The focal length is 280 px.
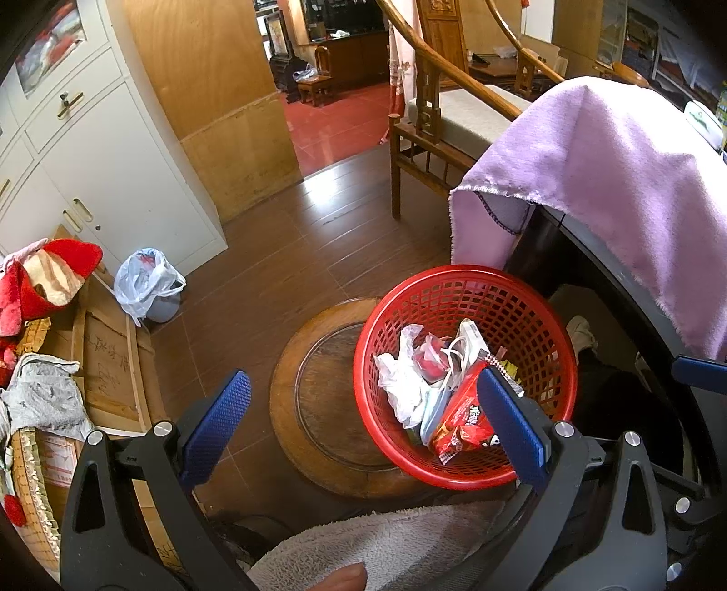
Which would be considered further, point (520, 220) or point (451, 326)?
point (451, 326)

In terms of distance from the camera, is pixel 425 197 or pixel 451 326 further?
pixel 425 197

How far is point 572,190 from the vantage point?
5.77 inches

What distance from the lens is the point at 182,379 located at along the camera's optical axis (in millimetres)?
795

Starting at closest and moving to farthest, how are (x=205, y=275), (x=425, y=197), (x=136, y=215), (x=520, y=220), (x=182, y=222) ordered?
(x=520, y=220), (x=136, y=215), (x=182, y=222), (x=205, y=275), (x=425, y=197)

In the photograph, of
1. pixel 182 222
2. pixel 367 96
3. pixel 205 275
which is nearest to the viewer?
pixel 182 222

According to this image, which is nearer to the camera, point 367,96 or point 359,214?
point 359,214

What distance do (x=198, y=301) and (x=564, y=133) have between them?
3.808ft

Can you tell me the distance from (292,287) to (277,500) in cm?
71.0

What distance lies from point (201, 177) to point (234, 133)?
0.262 meters

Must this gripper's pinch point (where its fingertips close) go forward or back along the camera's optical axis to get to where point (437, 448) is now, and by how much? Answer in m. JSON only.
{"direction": "forward", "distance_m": 0.083}

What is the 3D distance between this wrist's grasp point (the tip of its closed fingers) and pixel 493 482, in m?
0.148

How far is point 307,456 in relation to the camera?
13.43 inches

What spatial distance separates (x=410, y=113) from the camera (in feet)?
2.300

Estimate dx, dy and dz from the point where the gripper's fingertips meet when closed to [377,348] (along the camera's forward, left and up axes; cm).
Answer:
(12.8, -1.3, -2.0)

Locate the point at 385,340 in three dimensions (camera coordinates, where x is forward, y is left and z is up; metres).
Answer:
(0.275, -0.022, -0.050)

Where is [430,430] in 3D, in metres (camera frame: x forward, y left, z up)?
(0.243, -0.065, -0.137)

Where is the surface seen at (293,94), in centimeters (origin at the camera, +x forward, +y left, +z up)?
(265.5, 84.2, 233.6)

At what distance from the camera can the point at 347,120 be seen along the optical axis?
6.735 ft

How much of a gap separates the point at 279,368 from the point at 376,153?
4.781 feet

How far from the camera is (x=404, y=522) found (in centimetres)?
17.5

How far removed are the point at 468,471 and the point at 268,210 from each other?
1.334 m

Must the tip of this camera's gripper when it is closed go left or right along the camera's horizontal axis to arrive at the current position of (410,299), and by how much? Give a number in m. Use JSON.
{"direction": "right", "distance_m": 0.046}

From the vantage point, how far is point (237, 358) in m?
0.832

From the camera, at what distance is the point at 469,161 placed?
0.610 m

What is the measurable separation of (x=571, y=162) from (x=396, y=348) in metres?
0.251

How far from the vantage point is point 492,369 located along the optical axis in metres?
0.098
